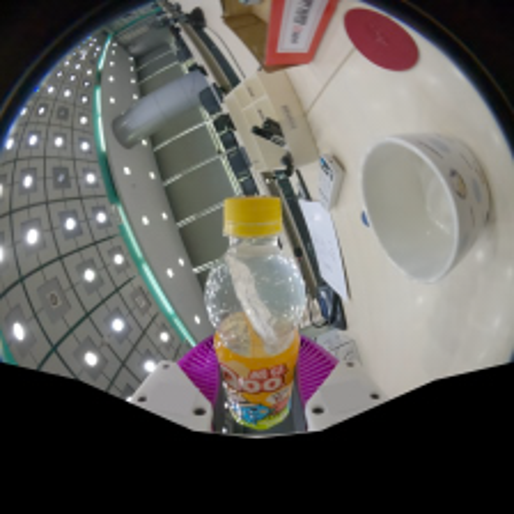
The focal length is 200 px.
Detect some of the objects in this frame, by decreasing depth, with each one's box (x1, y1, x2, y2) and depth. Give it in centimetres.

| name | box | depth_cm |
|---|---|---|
| white paper sheet | [298, 200, 349, 301] | 55.8 |
| small white box | [319, 154, 344, 211] | 29.0 |

